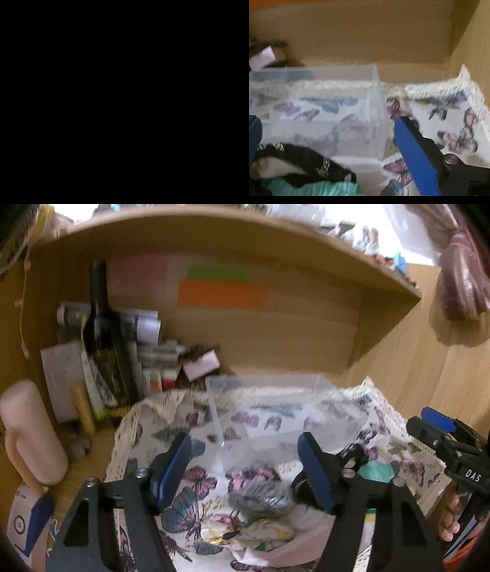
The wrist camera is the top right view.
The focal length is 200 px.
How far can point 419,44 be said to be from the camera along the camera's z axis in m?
0.470

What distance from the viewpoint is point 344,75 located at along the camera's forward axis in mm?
378

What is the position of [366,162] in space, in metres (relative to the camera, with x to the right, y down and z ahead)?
(0.000, 0.094, 0.278)

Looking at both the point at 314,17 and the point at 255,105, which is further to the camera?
the point at 314,17

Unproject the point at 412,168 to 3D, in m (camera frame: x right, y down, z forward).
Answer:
(0.023, 0.037, 0.098)

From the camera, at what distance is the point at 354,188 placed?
0.185m

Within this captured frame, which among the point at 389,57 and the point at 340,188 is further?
the point at 389,57

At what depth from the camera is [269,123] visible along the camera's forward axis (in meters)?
0.237

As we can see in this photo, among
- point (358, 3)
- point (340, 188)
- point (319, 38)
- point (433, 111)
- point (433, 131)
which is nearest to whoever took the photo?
point (340, 188)

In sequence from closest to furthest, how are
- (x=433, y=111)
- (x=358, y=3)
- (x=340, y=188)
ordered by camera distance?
(x=340, y=188) < (x=433, y=111) < (x=358, y=3)

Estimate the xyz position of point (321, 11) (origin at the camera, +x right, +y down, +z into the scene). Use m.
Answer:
(-0.110, -0.202, 0.419)

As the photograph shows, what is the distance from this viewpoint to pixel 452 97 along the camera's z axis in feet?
1.295

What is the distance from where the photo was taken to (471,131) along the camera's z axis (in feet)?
1.031

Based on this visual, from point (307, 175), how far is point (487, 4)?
14.78 inches

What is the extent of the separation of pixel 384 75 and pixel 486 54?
0.886 ft

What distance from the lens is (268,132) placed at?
24.8cm

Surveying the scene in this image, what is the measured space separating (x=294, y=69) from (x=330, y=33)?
5.73 inches

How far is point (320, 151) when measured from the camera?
274 mm

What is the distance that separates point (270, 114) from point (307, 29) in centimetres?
22.5

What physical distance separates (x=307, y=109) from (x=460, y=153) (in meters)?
0.292

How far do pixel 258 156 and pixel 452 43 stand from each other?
46.9cm

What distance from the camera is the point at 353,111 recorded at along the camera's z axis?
0.374 metres

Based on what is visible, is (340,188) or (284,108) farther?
(284,108)
